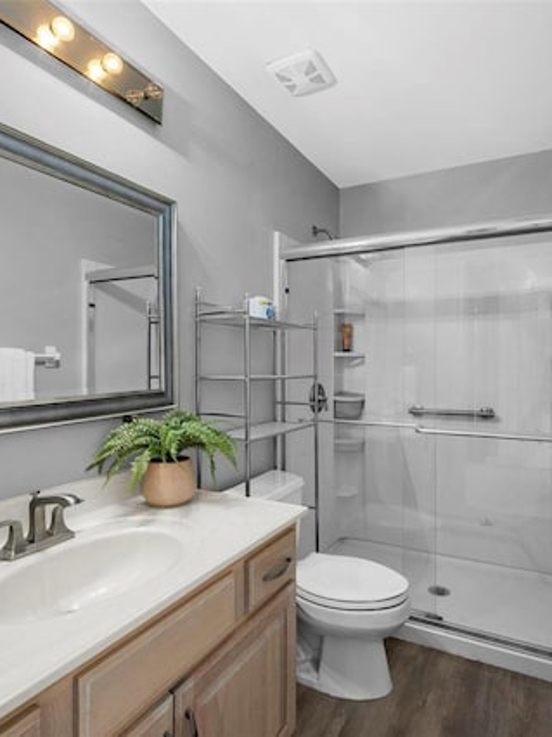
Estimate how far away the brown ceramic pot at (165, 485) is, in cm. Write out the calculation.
Edges: (141, 482), (196, 482)
Real size ≈ 17.2 cm
Size in the image = 196 - 141 = 55 px
Focal length ≈ 440 px
Depth = focal length * real size / size in the image = 440 * 17.2 / 55 = 137.6 cm
